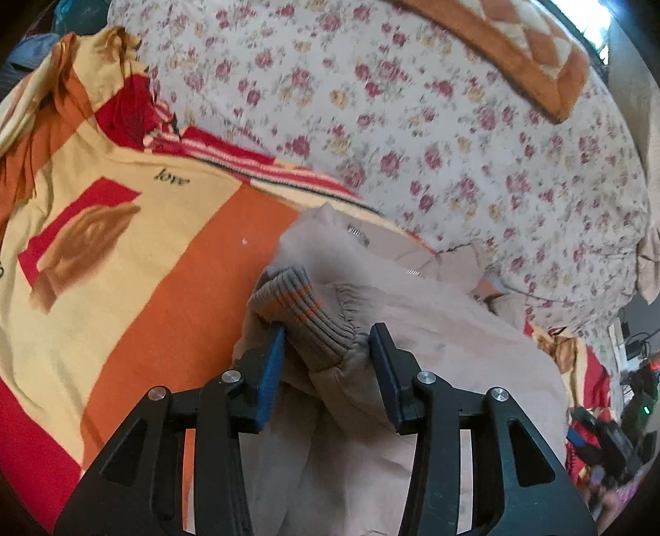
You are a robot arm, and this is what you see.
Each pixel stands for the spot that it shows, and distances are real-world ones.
**I'm wondering how far the spot at (311, 322) is from the spot at (240, 182).**
8.8 in

**From where this photo was taken, how far away is the spot at (262, 266)?**
8.4 in

**how far away is the spot at (311, 322) from the camera in this shot**
4.3 in

**From where this photo was taken, how far away is the spot at (239, 179)?**
10.6 in

**Tell me how far into the scene the spot at (225, 360) sits, measured from the camera.**
6.0 in

**What's nearer the camera in this picture, the spot at (267, 256) or the spot at (325, 132)?**
the spot at (267, 256)

